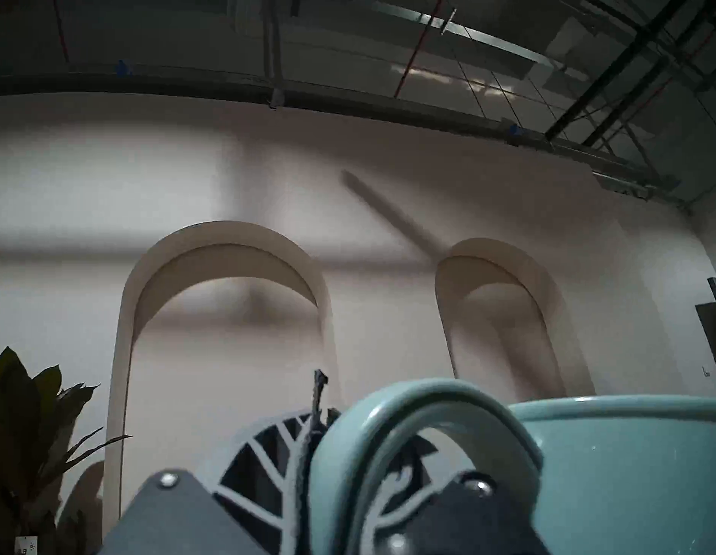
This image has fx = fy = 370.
Taking depth into account, the point at (450, 328) and the point at (469, 40) are 341 cm apart.
Taking depth into account, the point at (490, 130) and the point at (262, 200) are 170 cm apart.
Taking depth into account, the point at (280, 9) and the point at (643, 382) are 405 cm apart.
Along the optical axis, the point at (262, 200) is offset behind the point at (246, 519) by 158 cm.
The image puts the point at (280, 9) at a depth of 324 cm.
The point at (450, 328) lies at roughly 185 cm from the camera.
Seen from the camera, the point at (469, 40) lies at a depth of 375 cm.
The range from the camera to the point at (490, 130) is 249 cm.
